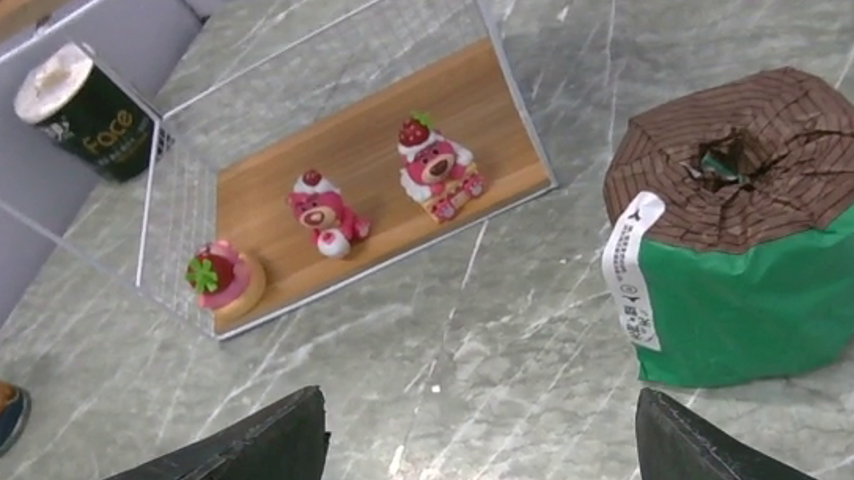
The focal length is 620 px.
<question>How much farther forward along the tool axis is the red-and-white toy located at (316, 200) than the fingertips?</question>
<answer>10.6 inches</answer>
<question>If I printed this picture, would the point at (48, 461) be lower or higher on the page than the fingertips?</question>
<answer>lower</answer>
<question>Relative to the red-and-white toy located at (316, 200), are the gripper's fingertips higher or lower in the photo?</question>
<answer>lower</answer>
